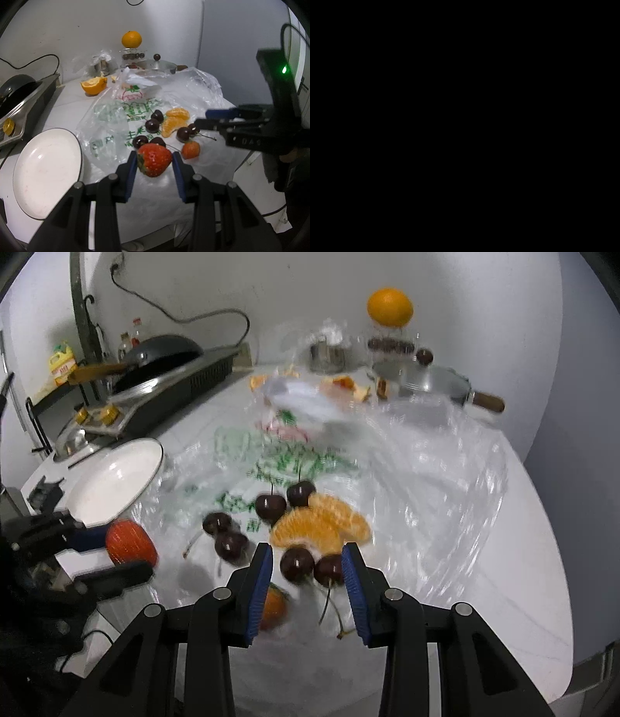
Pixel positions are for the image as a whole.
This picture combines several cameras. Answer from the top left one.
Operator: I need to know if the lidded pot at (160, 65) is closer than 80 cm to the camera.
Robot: yes
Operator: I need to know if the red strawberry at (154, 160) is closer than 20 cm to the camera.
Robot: yes
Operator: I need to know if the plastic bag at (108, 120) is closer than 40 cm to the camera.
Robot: yes
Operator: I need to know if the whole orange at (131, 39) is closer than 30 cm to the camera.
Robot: no
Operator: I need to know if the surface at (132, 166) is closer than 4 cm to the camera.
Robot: no
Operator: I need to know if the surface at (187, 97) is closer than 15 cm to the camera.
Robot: no
